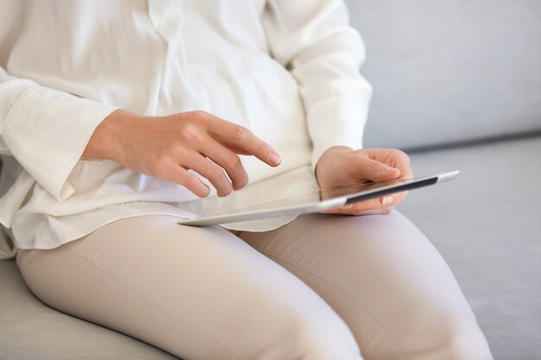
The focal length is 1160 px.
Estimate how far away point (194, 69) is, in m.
1.271
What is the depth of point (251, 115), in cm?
127.5
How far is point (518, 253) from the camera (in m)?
1.357
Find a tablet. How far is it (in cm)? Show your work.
Position in the image: (315, 201)
Edges: (178, 222), (458, 173)
Size in the image = sqrt((458 - 178)^2 + (222 - 173)^2) = 284 px
Actual size: about 25.0 cm
Depth = focal length * actual size / size in the image = 1160 * 25.0 / 284 = 102.1 cm
